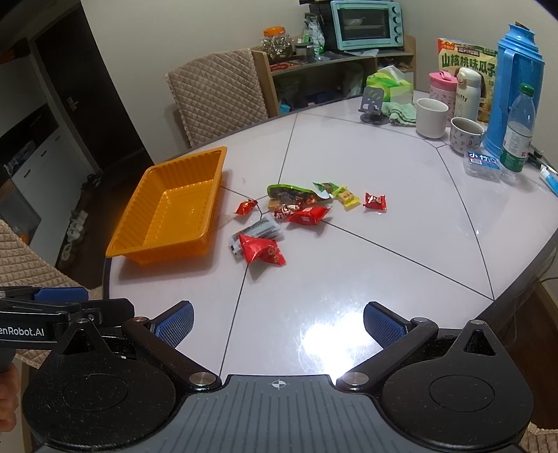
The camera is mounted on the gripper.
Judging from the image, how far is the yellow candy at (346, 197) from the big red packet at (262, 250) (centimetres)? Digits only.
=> 18.3
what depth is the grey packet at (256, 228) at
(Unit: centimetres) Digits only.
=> 42.2
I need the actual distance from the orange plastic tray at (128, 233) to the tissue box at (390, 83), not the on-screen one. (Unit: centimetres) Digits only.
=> 79.7
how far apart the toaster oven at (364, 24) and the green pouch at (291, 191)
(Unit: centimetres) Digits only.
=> 127.2
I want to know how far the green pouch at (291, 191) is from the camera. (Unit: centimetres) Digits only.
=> 45.5
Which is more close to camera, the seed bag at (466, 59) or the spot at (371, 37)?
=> seed bag at (466, 59)
